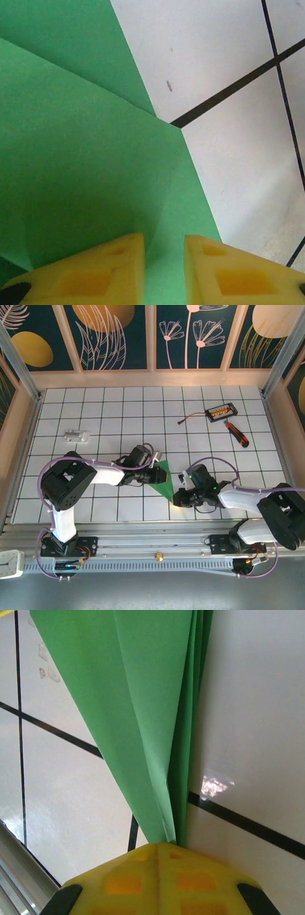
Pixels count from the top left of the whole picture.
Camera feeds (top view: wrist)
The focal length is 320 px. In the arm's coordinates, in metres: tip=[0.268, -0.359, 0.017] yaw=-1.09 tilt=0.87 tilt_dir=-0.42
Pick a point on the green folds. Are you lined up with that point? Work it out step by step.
Green folds: at (62, 140)
Going straight down, the gripper lands at: (152, 246)
Gap right in the image ≈ -0.030 m
Gap up in the image ≈ 0.031 m
Image right, in the arm's axes = (cos(yaw), sin(yaw)) = (cos(-1.09), sin(-1.09)) = (0.462, -0.887)
Image up, in the arm's axes = (-sin(yaw), cos(yaw)) = (0.887, 0.462)
Move = gap right × image right + gap up × image up = -0.030 × (0.462, -0.887) + 0.031 × (0.887, 0.462) = (0.014, 0.041) m
Target = tip + move = (0.268, -0.359) + (0.014, 0.041) = (0.282, -0.318) m
Length of the move = √(0.014² + 0.041²) = 0.043 m
Lined up (within 0.02 m)? 0.043 ≥ 0.02, so no
